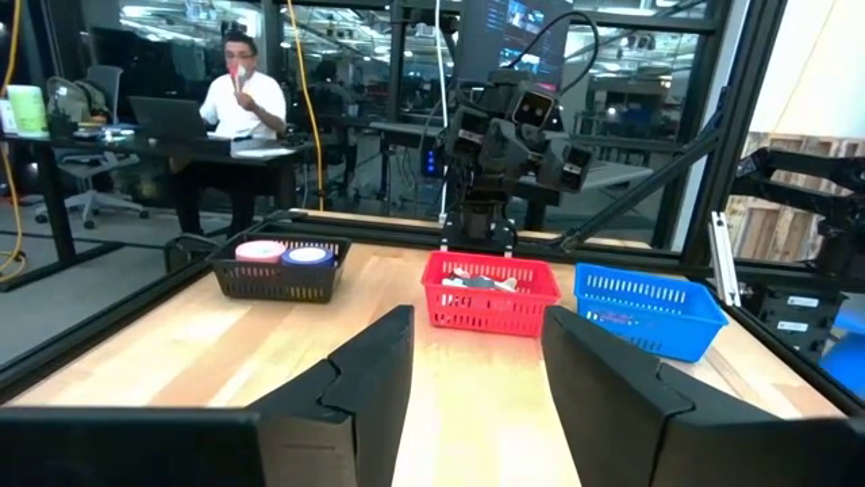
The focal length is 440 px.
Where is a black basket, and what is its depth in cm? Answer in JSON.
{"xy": [250, 279], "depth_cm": 51.7}
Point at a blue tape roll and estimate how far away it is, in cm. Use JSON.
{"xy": [304, 256], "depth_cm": 54.3}
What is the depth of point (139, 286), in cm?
226.2
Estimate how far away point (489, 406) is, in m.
0.381
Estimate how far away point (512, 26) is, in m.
1.267
